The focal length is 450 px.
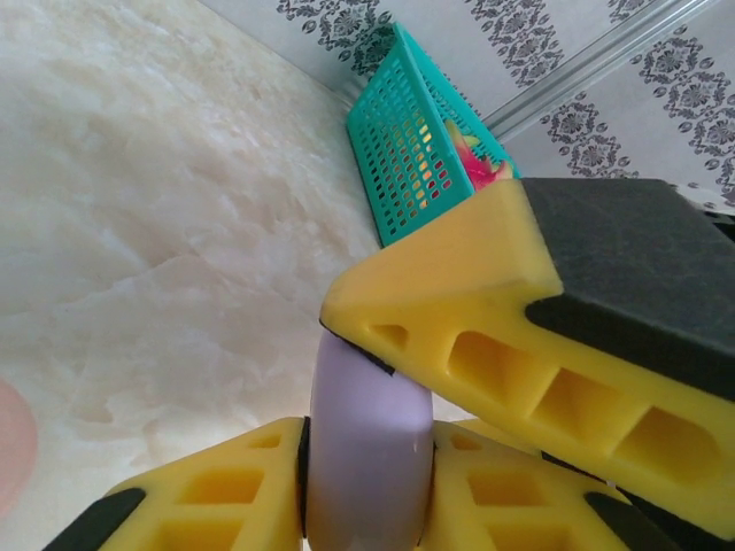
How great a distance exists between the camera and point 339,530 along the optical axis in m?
0.07

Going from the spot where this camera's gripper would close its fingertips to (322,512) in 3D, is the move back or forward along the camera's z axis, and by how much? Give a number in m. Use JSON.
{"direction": "back", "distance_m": 0.020}

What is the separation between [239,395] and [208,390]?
0.02 m

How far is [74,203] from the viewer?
0.20 meters

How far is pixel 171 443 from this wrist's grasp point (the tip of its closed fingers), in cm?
11.9

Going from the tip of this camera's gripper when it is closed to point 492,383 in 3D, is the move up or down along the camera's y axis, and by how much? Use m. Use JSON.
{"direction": "up", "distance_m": 0.019}

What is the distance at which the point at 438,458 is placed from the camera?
0.08 m

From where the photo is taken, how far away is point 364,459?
70mm

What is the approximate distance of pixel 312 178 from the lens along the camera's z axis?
0.38 m

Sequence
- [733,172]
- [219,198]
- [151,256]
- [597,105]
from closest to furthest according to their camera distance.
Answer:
[151,256] < [219,198] < [733,172] < [597,105]

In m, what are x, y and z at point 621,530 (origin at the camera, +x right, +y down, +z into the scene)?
(0.035, 0.034, 0.060)

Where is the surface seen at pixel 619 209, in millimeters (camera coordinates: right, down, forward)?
(41, -11, 71)

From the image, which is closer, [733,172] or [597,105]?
[733,172]

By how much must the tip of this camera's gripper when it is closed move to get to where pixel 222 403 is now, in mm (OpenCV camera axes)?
(-64, 23, 114)

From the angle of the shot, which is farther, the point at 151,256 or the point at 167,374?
the point at 151,256

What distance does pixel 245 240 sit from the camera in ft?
0.90

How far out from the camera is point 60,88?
21.9 cm

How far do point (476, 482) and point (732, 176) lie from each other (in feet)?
2.21

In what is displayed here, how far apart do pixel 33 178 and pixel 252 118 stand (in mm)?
191

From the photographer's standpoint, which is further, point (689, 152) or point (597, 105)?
point (597, 105)

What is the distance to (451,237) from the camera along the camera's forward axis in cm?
7.2

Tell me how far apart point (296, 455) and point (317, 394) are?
13mm

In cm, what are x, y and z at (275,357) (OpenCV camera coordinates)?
(-4.7, 4.3, 24.8)

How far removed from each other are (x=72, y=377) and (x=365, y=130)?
1.231ft

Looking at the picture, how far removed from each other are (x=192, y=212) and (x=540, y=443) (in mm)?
230

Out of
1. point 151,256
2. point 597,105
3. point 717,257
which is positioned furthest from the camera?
point 597,105

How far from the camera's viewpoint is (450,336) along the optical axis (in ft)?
0.21
